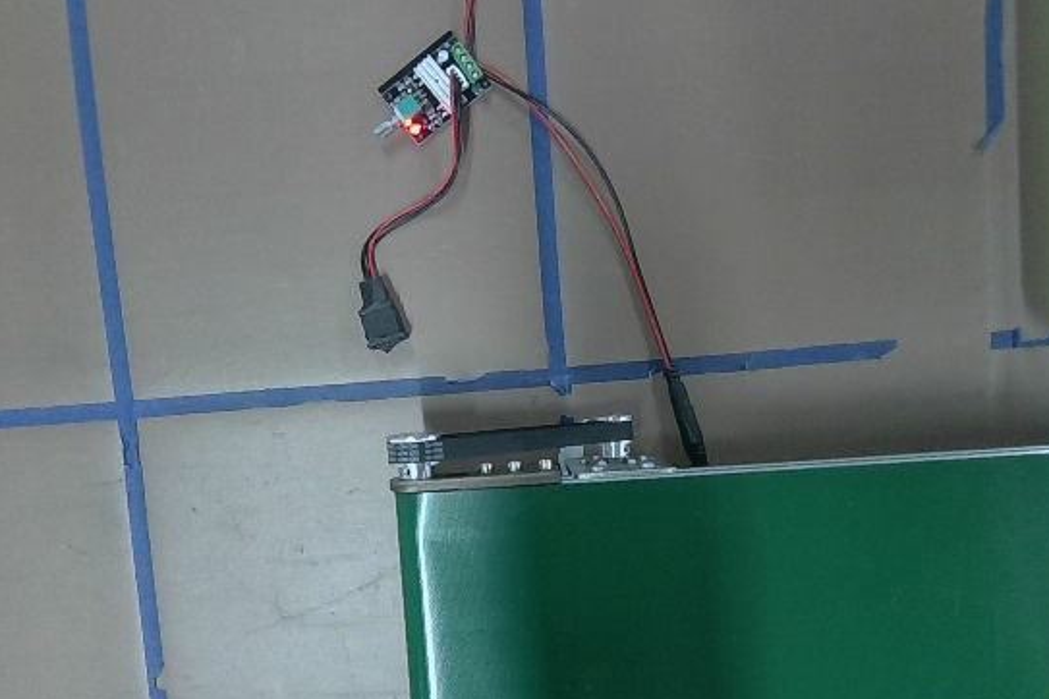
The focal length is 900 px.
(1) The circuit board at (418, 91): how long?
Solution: 2.0 in.
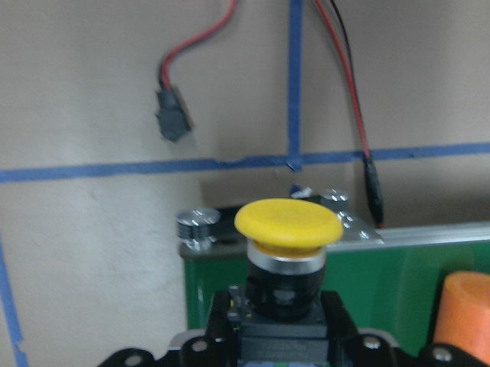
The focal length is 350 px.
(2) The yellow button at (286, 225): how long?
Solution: 1.5 in.
